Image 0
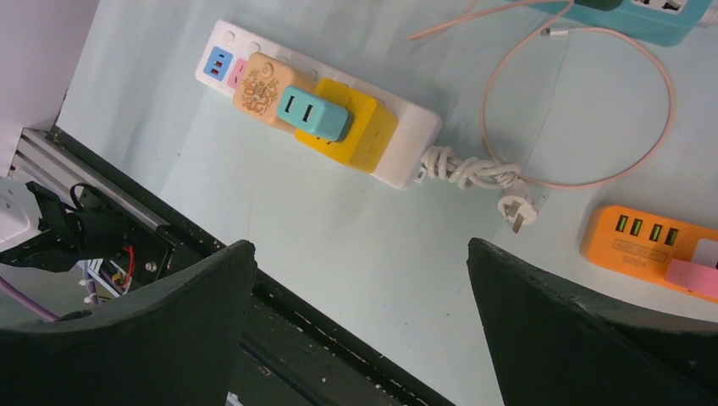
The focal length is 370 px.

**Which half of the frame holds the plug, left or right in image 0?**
Right.

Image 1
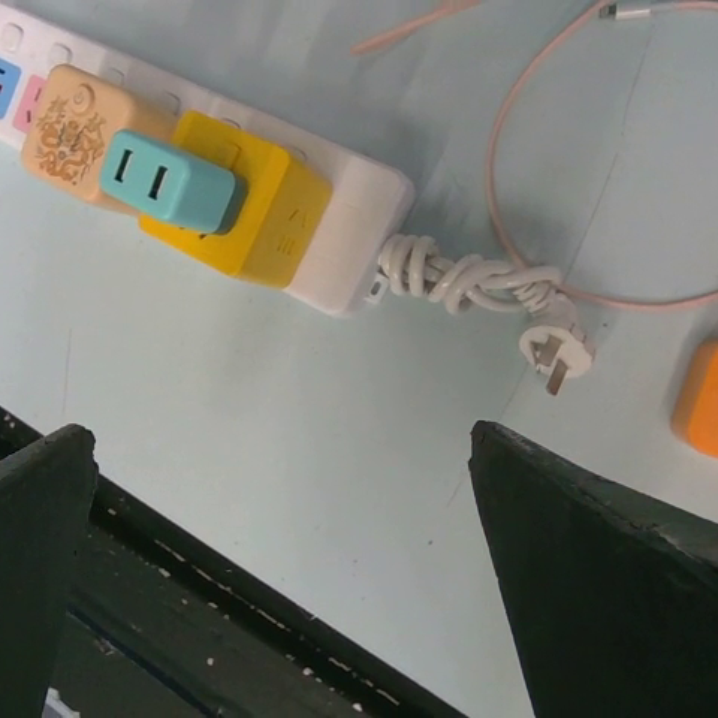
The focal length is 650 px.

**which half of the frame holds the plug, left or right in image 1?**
Right.

